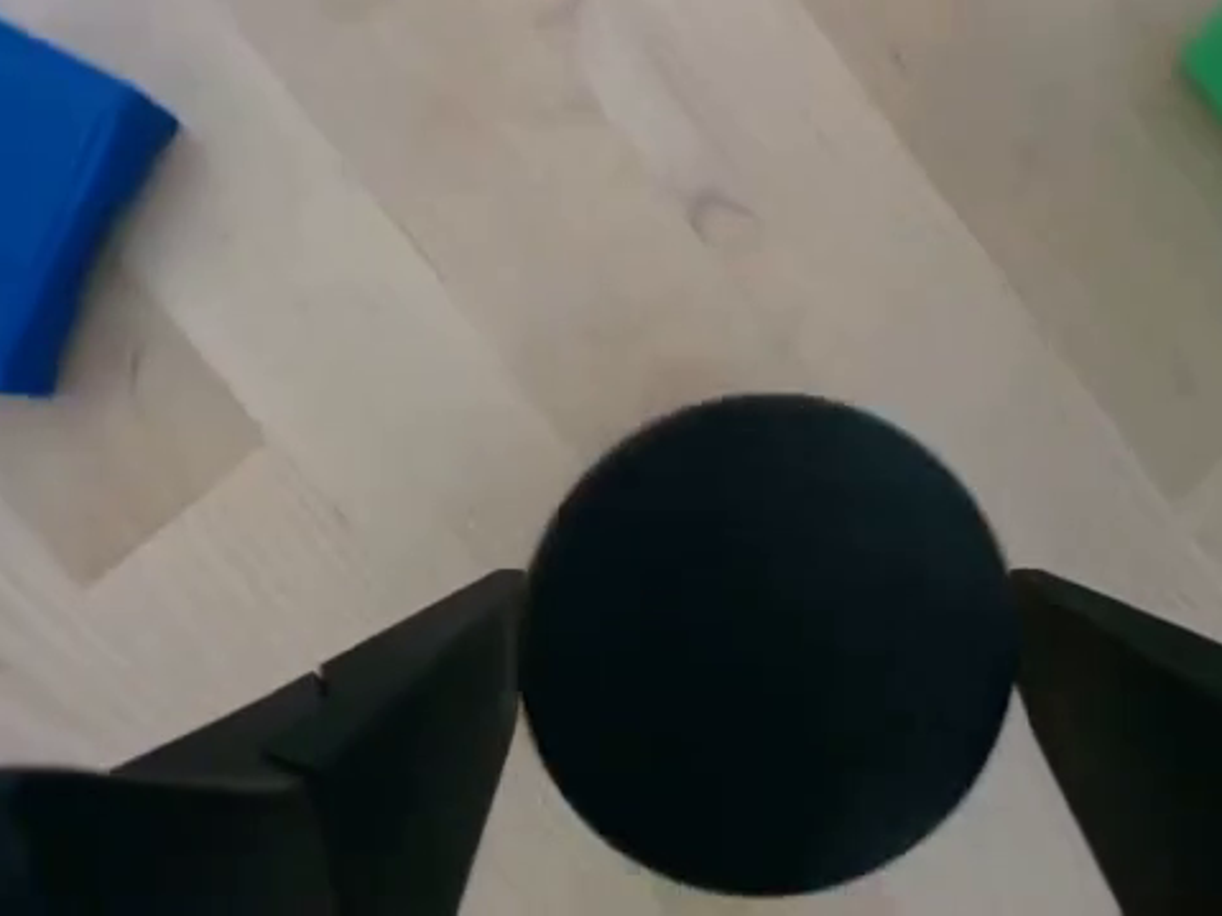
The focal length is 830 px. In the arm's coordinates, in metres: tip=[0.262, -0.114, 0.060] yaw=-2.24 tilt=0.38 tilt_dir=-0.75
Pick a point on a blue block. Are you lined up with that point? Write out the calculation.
Blue block: pixel (26, 139)
Going straight down, the gripper lands at: (765, 602)
Error right in the picture ≈ -0.130 m
Error up in the picture ≈ 0.078 m
Picture right, in the arm's axes = (cos(yaw), sin(yaw)) = (cos(-2.24), sin(-2.24)) = (-0.620, -0.784)
Picture up, in the arm's axes = (-sin(yaw), cos(yaw)) = (0.784, -0.620)
Move = error right × picture right + error up × picture up = -0.130 × (-0.620, -0.784) + 0.078 × (0.784, -0.620) = (0.142, 0.054) m
Goal = tip + move = (0.262, -0.114) + (0.142, 0.054) = (0.404, -0.060) m
Distance to move = √(0.142² + 0.054²) = 0.152 m
Lined up (within 0.02 m)? 0.152 ≥ 0.02, so no
